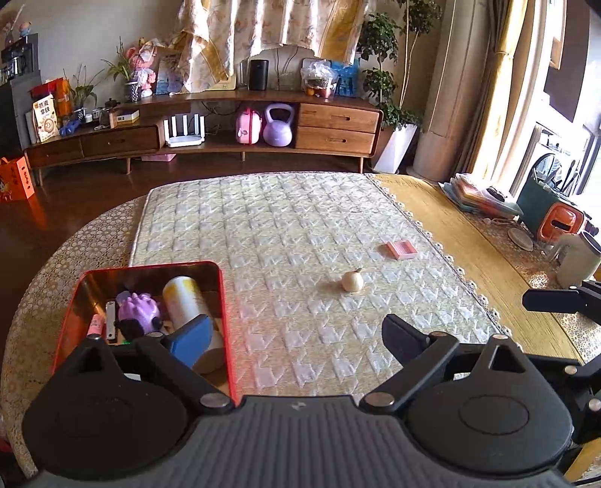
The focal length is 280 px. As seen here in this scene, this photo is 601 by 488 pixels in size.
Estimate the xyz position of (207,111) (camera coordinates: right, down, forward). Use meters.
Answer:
(-0.608, -0.943, 1.680)

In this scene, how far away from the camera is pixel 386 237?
484 mm

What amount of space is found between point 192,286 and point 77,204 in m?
1.599

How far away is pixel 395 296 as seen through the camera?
0.379 metres

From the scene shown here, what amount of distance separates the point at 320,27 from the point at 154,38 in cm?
105.3

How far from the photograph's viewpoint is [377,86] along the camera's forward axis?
1.555 metres

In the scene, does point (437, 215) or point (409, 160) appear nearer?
point (437, 215)

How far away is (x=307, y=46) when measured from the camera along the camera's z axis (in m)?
1.352

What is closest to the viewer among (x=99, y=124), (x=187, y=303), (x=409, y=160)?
(x=187, y=303)

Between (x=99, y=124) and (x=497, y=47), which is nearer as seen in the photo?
(x=497, y=47)

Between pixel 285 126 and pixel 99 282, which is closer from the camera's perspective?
pixel 99 282

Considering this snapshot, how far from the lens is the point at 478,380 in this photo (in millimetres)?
54

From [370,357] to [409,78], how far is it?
188.8 centimetres

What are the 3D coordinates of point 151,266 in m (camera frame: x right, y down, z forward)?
(-0.169, 0.019, 0.294)

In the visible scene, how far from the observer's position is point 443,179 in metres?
1.776

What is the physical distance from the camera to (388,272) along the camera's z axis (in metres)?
0.416

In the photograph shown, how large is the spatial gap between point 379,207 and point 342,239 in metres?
0.149

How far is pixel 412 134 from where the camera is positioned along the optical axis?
1.707 metres

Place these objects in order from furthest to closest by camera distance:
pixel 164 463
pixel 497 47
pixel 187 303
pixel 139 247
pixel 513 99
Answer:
pixel 513 99 → pixel 497 47 → pixel 139 247 → pixel 187 303 → pixel 164 463

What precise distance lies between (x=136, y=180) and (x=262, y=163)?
830mm

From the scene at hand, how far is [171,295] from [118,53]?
1982mm

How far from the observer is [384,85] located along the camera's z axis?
1.526m

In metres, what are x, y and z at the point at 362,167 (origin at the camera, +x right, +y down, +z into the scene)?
(0.446, -0.564, 1.835)
